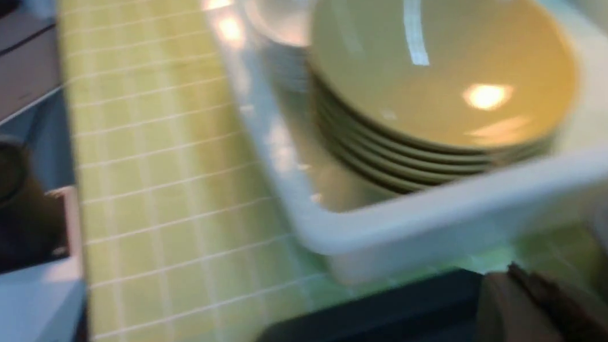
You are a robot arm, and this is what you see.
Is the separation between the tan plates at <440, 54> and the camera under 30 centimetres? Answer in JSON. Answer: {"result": false}
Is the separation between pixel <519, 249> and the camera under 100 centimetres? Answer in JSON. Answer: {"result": true}
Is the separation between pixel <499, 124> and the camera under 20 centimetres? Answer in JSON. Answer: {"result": false}
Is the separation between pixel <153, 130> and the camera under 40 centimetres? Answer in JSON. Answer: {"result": false}
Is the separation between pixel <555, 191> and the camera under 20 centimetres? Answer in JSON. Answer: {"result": false}
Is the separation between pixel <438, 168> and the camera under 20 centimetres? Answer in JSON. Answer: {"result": false}
